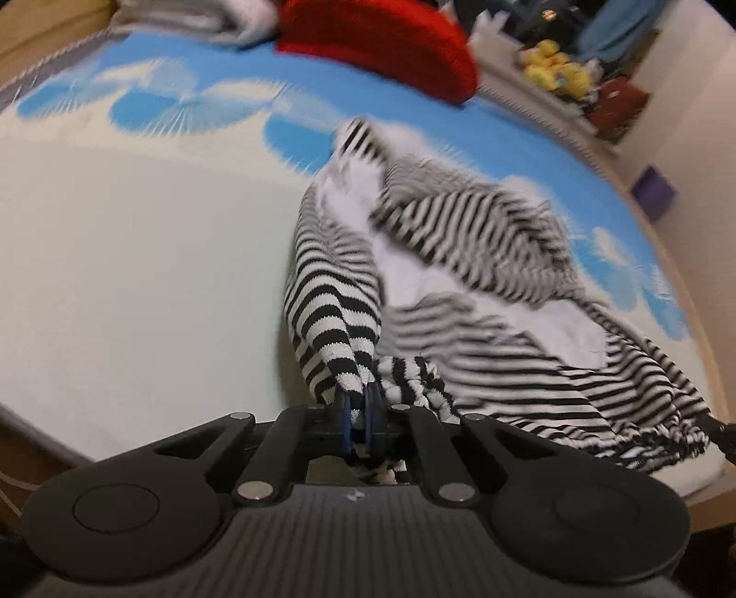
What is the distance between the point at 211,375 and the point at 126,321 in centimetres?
9.7

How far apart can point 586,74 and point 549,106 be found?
0.316m

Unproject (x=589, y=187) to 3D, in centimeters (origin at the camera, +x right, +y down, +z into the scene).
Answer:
(78.4, -40.8, 92.5)

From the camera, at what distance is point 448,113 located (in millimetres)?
791

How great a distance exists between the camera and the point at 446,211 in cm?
42.2

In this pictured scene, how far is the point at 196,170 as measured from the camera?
38.7 centimetres

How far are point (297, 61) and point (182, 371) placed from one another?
2.736ft

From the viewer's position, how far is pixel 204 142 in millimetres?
425

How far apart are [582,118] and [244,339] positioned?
1735mm

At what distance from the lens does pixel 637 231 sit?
0.926 meters

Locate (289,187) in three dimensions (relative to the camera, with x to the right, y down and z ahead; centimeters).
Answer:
(-9.1, -15.5, 41.8)

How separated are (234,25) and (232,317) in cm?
85.6

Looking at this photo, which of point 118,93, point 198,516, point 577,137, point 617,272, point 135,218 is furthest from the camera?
point 577,137

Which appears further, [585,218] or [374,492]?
[585,218]

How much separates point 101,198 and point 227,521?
431 mm

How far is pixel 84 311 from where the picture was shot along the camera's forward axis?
0.246 meters

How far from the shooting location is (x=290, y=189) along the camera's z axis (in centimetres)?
41.8

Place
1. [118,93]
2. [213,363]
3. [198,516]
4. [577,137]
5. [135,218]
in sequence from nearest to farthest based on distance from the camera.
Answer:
[198,516]
[213,363]
[135,218]
[118,93]
[577,137]

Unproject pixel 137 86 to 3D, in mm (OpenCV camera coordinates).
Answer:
(-444, -443, 472)

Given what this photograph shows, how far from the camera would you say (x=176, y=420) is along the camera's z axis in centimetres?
23.0

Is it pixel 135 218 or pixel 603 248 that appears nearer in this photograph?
pixel 135 218

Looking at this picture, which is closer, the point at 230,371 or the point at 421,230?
the point at 230,371

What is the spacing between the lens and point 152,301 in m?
0.277
